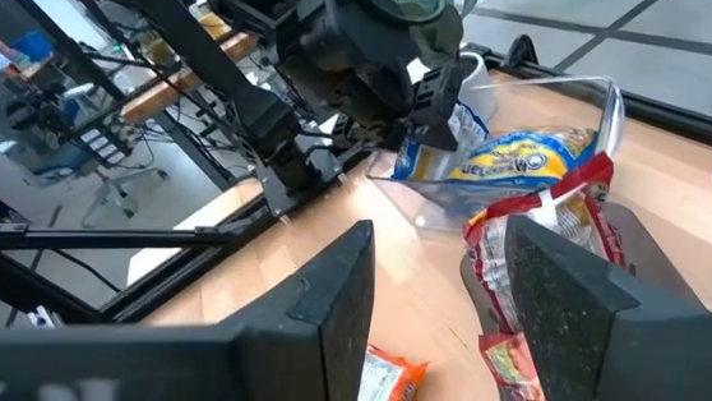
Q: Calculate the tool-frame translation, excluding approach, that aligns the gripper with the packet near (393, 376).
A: 16 millimeters to the left; 231 millimeters down
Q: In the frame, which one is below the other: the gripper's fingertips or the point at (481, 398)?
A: the point at (481, 398)
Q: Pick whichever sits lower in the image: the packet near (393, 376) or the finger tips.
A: the packet near (393, 376)
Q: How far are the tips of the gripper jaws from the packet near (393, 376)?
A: 287 millimeters
